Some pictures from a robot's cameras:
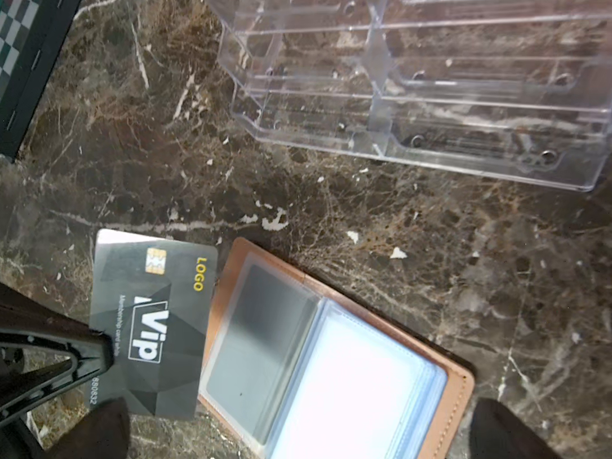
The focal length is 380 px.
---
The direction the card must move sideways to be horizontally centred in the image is right.
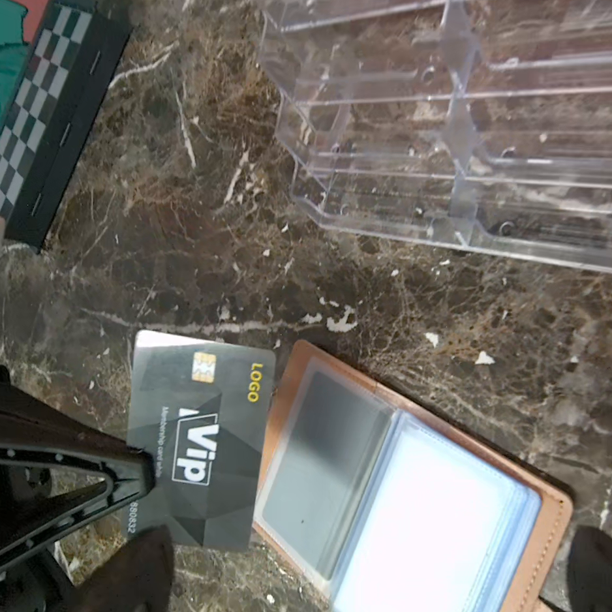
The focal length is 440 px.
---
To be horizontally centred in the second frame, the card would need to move right.
